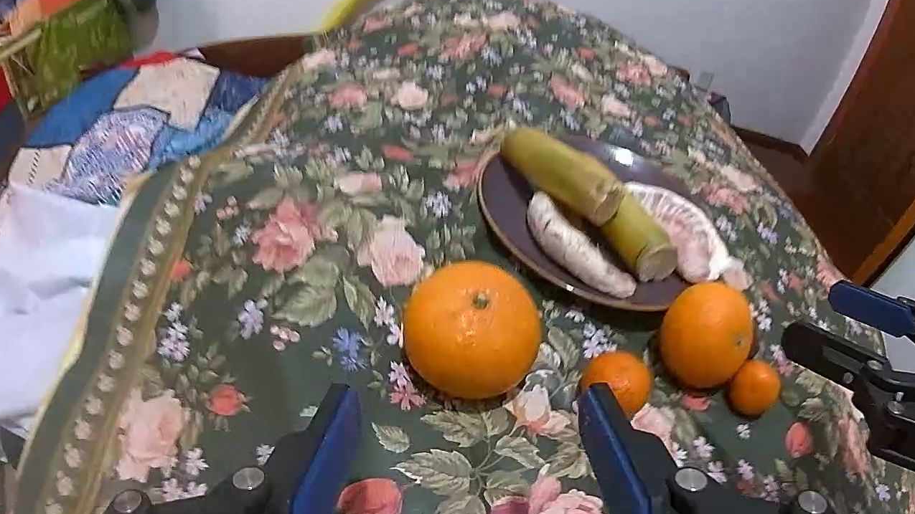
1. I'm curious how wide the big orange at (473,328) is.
2.5 inches.
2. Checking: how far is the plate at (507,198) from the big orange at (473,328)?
5.9 inches.
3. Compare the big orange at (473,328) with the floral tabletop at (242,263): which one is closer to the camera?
The big orange.
